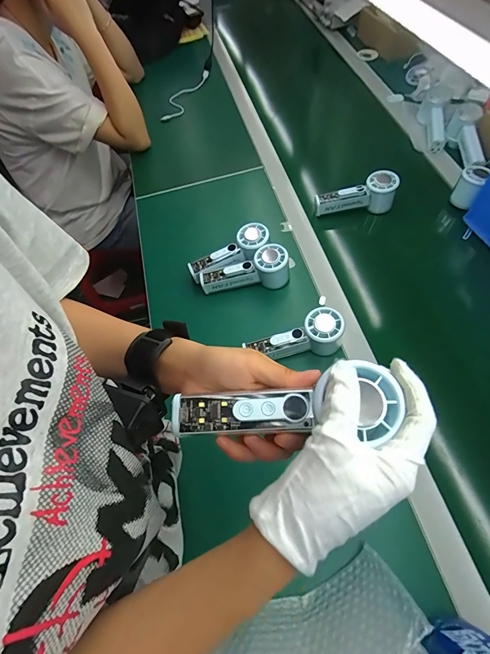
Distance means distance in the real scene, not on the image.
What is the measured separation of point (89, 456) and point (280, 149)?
6.630 ft

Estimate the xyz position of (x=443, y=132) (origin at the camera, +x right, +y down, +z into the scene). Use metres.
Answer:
(0.416, -0.409, 0.709)

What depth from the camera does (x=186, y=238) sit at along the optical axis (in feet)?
3.30

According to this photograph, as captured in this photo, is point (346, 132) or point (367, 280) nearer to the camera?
point (367, 280)

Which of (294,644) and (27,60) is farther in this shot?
(27,60)

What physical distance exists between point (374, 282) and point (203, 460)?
0.66 metres

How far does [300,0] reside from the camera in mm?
1082

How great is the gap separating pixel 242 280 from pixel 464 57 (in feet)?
1.35

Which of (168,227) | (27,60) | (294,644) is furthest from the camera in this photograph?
(168,227)

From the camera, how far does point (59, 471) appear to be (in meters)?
0.19

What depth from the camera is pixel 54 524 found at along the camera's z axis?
0.583 feet

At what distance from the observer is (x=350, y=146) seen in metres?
1.22

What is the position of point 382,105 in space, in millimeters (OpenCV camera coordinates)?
(356, -572, 874)

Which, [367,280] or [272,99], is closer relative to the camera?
[367,280]

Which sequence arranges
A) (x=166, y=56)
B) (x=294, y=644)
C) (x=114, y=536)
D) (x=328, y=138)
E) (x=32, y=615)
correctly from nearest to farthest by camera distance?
1. (x=32, y=615)
2. (x=114, y=536)
3. (x=294, y=644)
4. (x=166, y=56)
5. (x=328, y=138)

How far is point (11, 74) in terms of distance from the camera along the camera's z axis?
682mm

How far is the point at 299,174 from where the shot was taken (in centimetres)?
175.5

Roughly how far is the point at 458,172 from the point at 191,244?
67.4 centimetres

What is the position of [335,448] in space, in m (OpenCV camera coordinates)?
(0.050, 0.067, 0.186)

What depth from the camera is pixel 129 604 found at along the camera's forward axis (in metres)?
0.22

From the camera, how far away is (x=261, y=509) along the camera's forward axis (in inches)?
7.47

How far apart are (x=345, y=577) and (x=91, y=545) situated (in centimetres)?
31.6

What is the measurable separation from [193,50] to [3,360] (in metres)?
1.30
